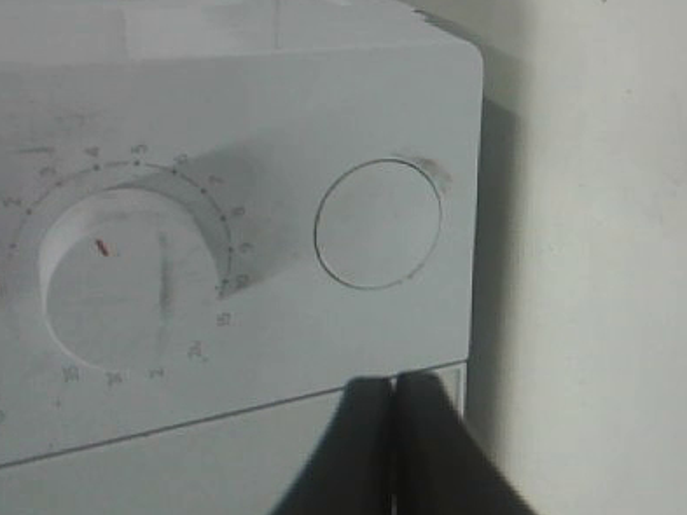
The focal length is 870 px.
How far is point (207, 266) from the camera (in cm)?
19.0
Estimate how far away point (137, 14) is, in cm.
23.5
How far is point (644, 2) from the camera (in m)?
0.185
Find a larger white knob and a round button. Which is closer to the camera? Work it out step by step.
Larger white knob: at (128, 267), depth ≈ 18.3 cm
Round button: at (380, 212), depth ≈ 21.8 cm
Depths: 18.3 < 21.8
Closer: larger white knob
